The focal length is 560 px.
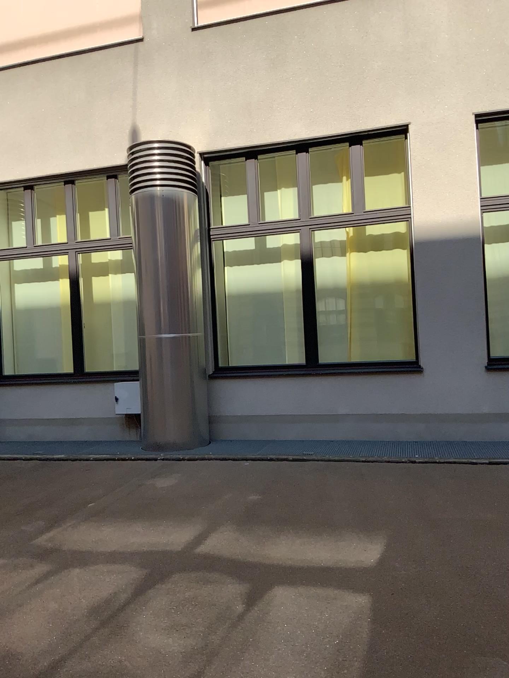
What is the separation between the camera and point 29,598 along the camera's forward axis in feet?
10.1

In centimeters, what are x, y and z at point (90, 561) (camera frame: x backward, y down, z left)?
(-352, 140, 103)

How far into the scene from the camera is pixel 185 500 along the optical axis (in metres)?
4.62

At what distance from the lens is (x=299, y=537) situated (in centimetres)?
373

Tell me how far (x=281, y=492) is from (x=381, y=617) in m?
2.07

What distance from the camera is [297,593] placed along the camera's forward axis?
2969 millimetres

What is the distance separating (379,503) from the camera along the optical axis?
433cm

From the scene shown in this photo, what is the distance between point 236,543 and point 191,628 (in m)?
1.02

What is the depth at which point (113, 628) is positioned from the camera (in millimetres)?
2709

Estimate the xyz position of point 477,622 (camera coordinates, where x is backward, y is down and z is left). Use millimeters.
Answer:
(-2619, 1325, -1028)

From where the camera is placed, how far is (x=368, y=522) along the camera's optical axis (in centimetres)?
395

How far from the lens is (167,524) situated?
409 cm

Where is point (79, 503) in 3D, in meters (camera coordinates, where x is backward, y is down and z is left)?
(-4.71, 1.39, 1.47)

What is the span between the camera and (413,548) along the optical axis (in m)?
3.47
